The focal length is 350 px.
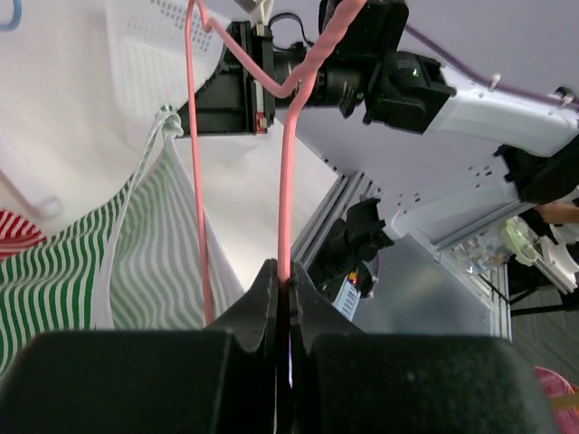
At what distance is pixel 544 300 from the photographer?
1737 mm

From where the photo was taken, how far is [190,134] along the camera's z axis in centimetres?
32.9

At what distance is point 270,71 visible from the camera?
315mm

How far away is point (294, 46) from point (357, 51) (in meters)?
0.062

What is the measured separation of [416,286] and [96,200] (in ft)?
2.166

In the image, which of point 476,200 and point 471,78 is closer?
point 471,78

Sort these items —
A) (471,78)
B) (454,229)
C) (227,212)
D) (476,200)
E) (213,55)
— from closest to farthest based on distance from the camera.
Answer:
(471,78) < (476,200) < (227,212) < (213,55) < (454,229)

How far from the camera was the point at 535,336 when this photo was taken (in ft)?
8.384

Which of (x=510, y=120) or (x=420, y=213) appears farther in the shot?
(x=420, y=213)

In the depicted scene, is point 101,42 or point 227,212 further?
point 101,42

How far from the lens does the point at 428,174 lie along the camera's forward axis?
33.58 inches

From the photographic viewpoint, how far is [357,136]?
87.0 cm

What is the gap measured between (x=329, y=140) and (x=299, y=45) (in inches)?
22.19

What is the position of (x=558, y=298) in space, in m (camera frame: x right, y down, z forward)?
(1.222, 0.359, 1.591)

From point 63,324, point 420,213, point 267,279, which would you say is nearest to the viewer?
point 267,279

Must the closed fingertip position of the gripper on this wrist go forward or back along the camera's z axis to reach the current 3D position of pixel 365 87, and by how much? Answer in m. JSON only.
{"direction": "forward", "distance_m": 0.211}

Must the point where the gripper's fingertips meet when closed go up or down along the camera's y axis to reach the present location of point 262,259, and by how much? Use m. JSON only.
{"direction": "down", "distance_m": 0.046}

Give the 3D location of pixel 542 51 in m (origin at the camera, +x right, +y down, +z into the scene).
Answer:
(0.445, -0.300, 0.617)

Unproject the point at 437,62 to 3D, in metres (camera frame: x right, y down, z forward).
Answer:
(0.154, -0.165, 0.367)

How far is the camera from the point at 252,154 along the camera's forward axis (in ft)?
2.371

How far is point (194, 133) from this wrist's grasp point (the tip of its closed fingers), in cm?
22.2

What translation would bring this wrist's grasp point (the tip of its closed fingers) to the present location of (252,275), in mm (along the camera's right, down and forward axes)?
(-59, 70, 422)

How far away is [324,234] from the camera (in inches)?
27.86

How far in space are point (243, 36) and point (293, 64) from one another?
0.170ft

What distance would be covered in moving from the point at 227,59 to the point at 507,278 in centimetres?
108.4

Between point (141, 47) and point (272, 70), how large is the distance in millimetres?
511

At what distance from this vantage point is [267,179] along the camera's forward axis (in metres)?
0.707
